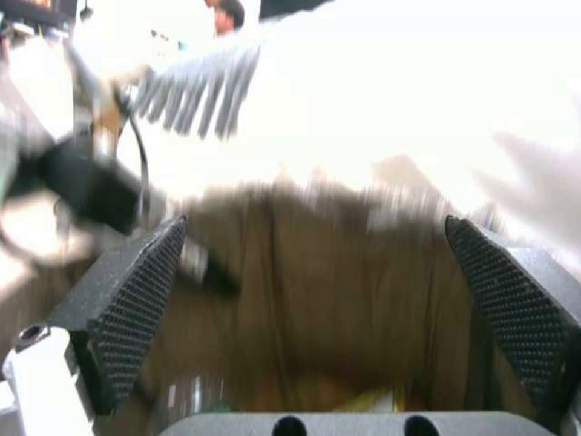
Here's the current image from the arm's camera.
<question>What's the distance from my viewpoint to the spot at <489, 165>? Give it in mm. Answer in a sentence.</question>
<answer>The range from the camera to the spot at <489, 165> is 205 millimetres.</answer>
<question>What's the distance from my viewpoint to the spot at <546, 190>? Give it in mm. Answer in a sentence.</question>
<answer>The range from the camera to the spot at <546, 190> is 183 millimetres.</answer>
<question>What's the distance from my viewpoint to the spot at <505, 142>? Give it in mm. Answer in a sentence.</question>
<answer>The range from the camera to the spot at <505, 142> is 200 millimetres.</answer>
